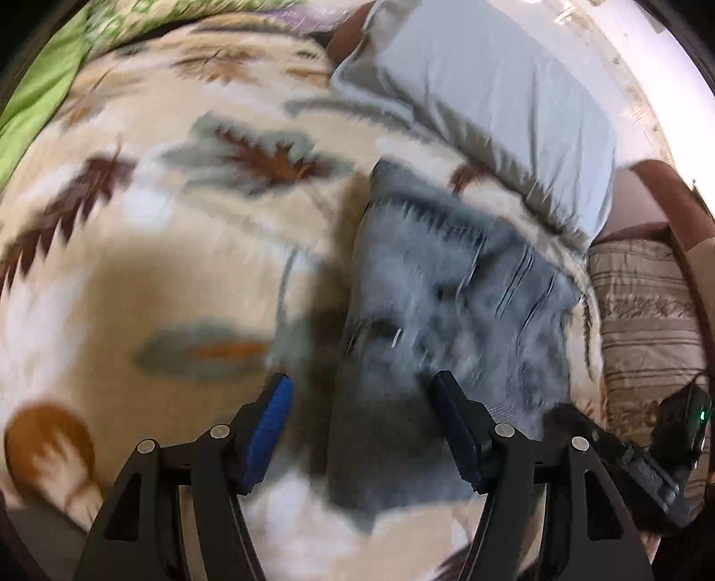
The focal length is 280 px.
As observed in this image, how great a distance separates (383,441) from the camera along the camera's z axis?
0.328 ft

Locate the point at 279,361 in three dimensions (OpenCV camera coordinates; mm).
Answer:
(-43, 31, 141)

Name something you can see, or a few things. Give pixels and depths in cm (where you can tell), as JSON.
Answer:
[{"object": "pale blue pillow", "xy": [491, 98], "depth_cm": 30.0}, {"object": "grey-blue denim pants", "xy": [446, 303], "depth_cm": 15.2}, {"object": "leaf-print blanket", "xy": [148, 250], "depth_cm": 12.4}, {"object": "striped brown cushion", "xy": [643, 313]}, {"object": "green cloth", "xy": [40, 80]}]

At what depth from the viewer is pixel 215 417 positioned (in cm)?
11.3

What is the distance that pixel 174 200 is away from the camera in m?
0.14

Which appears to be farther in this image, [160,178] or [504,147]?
[504,147]

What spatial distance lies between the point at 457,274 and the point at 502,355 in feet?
0.20

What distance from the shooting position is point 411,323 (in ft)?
0.42

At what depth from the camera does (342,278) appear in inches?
7.18

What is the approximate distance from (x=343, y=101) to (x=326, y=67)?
12.1cm

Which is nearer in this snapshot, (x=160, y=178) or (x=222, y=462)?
(x=222, y=462)

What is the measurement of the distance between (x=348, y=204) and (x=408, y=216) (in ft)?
0.24

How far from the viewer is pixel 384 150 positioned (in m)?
0.28

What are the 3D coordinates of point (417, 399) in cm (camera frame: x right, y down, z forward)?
(2.4, 4.2, 11.1)

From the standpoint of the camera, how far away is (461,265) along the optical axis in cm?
16.4

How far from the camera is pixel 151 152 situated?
14.4 centimetres

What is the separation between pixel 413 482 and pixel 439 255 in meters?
0.12
